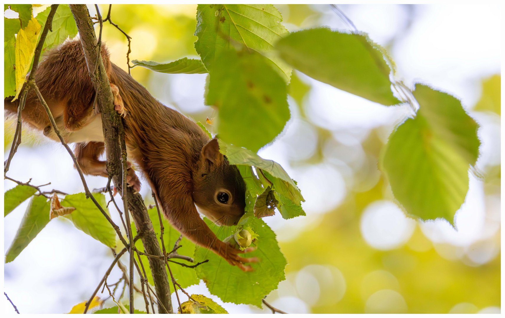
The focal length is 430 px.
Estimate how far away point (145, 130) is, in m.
0.388
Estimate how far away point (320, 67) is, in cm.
13.3
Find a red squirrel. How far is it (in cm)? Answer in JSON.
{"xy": [145, 142], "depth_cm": 38.9}
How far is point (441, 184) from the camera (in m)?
0.144
